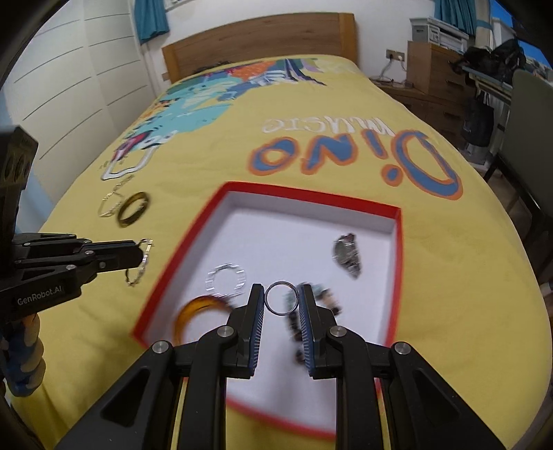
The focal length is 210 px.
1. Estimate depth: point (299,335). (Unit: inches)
Approx. 6.6 inches.
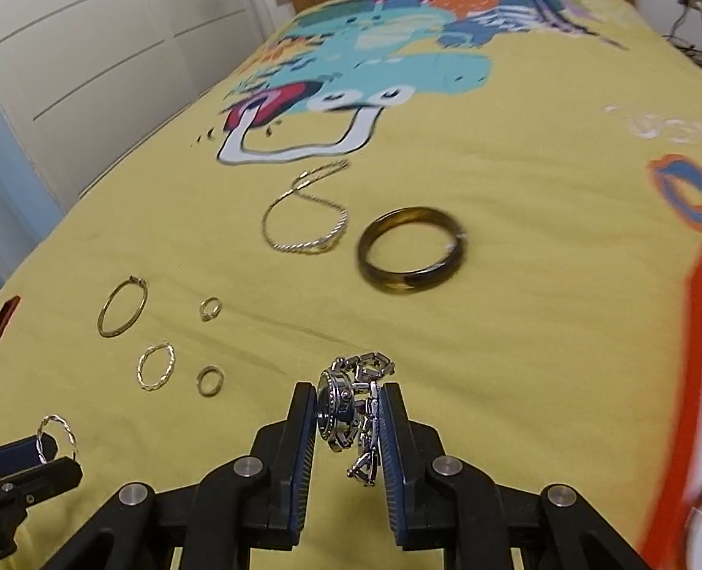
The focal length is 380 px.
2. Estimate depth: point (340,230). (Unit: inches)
Approx. 11.6 inches.
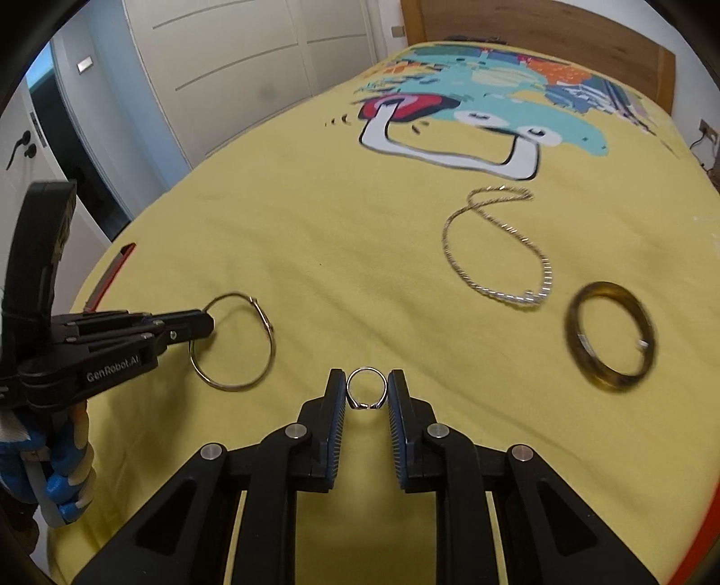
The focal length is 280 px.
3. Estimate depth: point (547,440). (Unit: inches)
Approx. 4.3 inches.
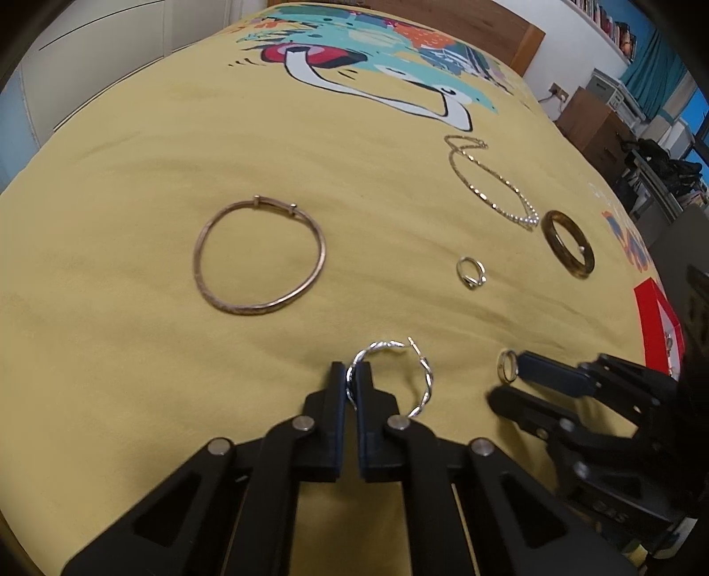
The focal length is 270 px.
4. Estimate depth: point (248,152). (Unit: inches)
Approx. 6.6 inches.
